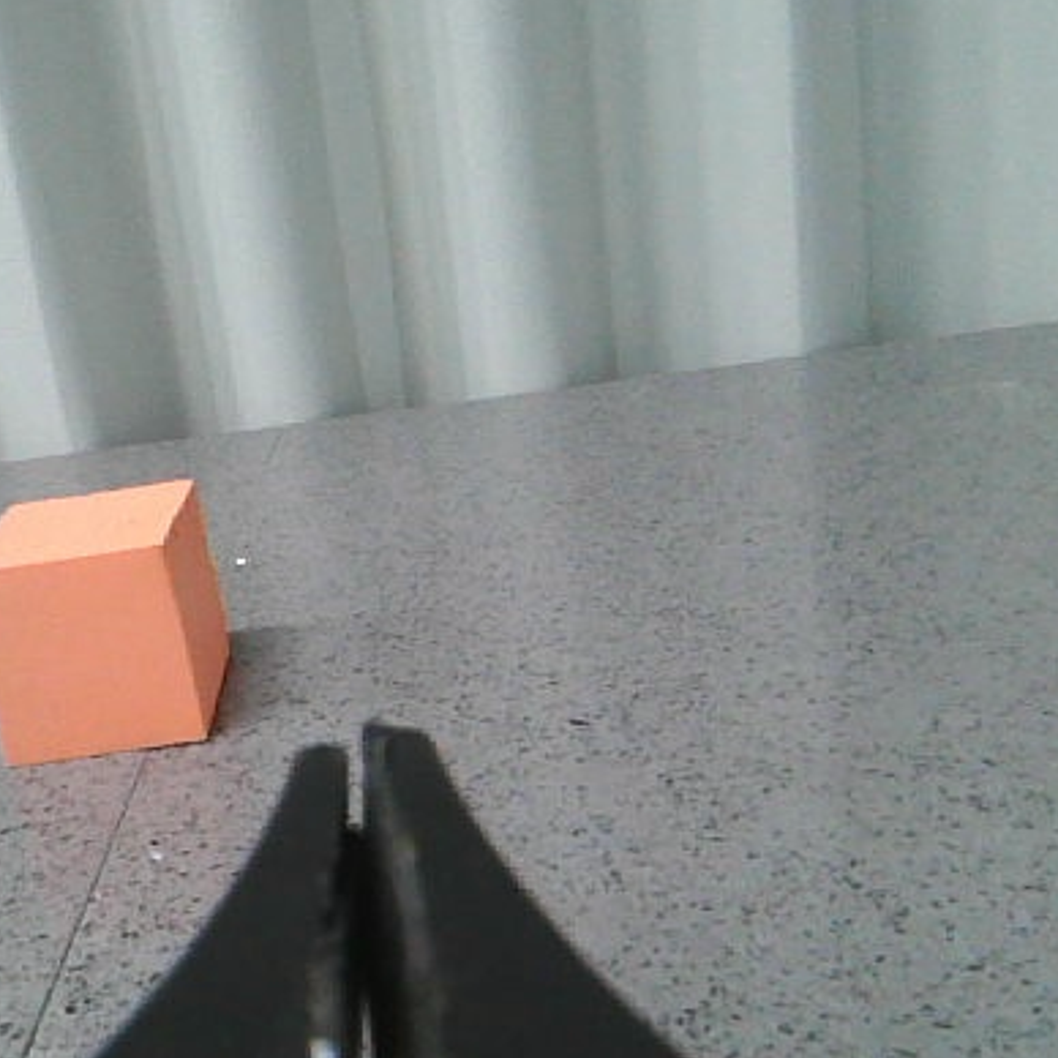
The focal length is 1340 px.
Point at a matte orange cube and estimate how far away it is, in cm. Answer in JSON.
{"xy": [96, 617], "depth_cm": 38.1}
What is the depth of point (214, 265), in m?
0.714
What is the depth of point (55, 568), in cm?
37.7
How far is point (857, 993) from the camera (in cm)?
25.5
